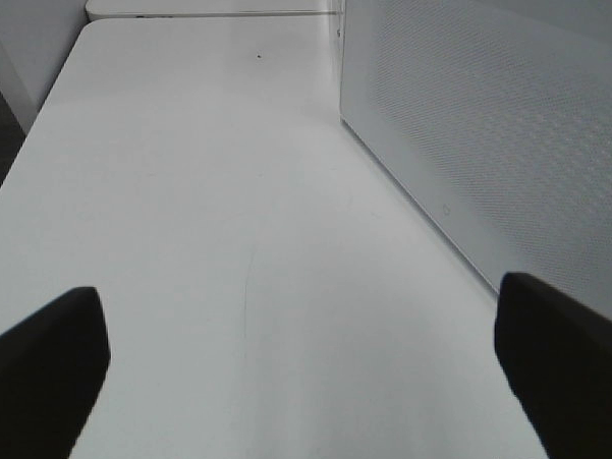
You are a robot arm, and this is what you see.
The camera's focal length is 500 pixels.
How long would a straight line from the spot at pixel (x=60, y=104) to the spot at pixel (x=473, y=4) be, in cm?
46.9

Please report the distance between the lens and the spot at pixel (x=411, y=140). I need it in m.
0.432

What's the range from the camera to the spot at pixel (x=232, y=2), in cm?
71.7

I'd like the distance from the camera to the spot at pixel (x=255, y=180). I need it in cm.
49.0

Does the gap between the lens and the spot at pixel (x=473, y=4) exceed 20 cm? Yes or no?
Yes

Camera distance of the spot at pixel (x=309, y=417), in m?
0.347

